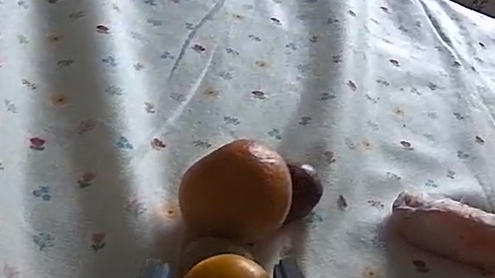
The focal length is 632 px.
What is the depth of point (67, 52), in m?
0.311
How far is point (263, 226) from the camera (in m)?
0.228
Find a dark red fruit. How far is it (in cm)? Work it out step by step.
Position in the image: (305, 192)
Opposite edges: (303, 218), (306, 164)
Apparent span = sqrt((306 - 303)^2 + (218 - 164)^2) = 54 px
Actual span ≈ 2.2 cm
Distance from the camera = focal length * actual span / apparent span = 632 * 2.2 / 54 = 25.7 cm
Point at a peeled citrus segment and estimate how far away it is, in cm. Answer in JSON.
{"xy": [460, 232], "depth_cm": 26.4}
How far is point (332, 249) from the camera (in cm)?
25.8
